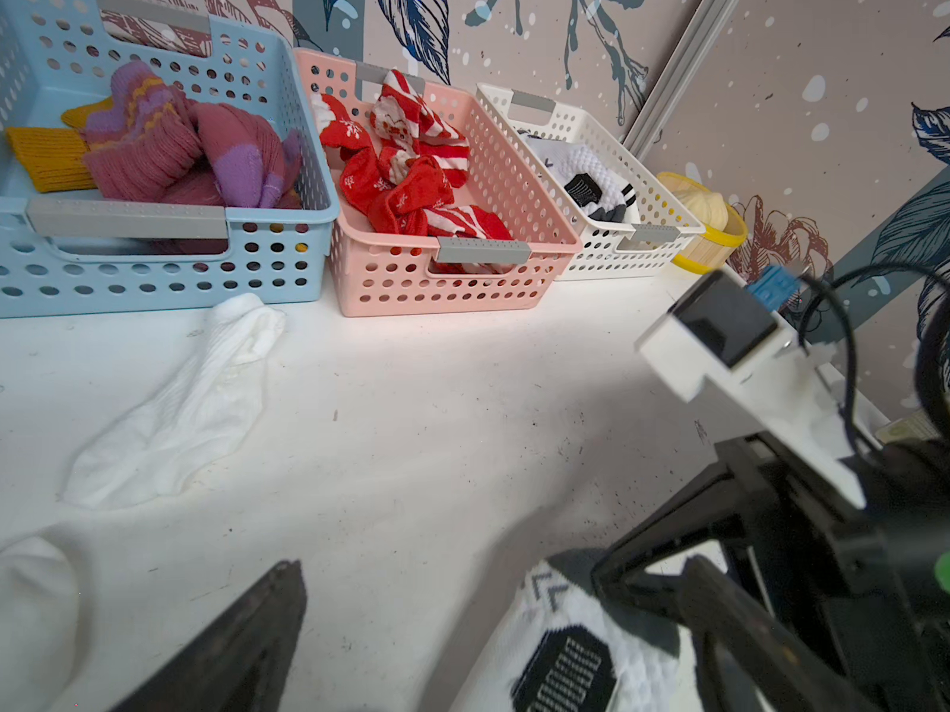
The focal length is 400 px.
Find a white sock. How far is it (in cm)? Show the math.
Position in the image: (189, 426)
Opposite edges: (158, 392), (226, 454)
Size in pixels = √((226 − 158)² + (454 − 392)²) = 92 px
Physical size ≈ 5.3 cm
Distance = focal length × physical size / size in pixels = 400 × 5.3 / 92 = 23.0 cm
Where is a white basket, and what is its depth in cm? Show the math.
Position in the image: (625, 250)
Opposite edges: (489, 113), (653, 275)
Size in pixels = √((653 − 489)² + (275 − 113)²) = 231 px
Physical size ≈ 28.6 cm
Distance = focal length × physical size / size in pixels = 400 × 28.6 / 231 = 49.5 cm
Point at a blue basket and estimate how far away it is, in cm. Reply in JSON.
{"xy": [15, 60], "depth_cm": 32.3}
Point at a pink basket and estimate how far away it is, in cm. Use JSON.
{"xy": [388, 283], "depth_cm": 30.8}
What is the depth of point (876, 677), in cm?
12.1
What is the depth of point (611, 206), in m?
0.448
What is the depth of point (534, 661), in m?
0.181
